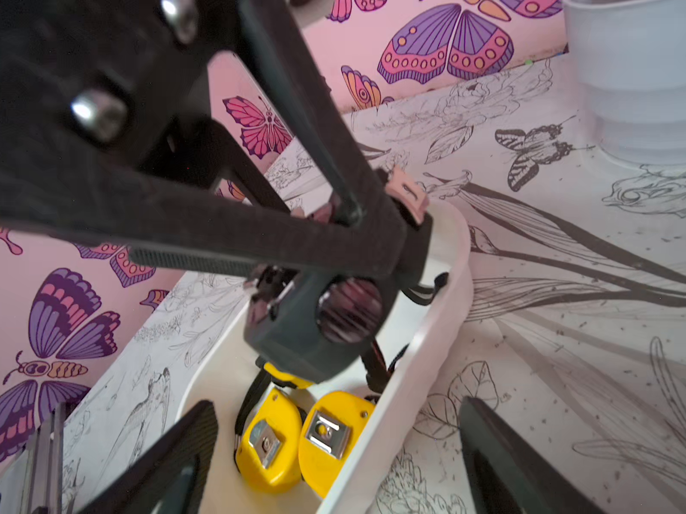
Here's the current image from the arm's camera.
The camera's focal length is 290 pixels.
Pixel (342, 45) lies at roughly 528 millimetres from the camera.
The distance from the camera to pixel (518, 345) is 192 millimetres.
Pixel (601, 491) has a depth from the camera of 140 millimetres.
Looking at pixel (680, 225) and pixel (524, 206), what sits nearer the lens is pixel (680, 225).
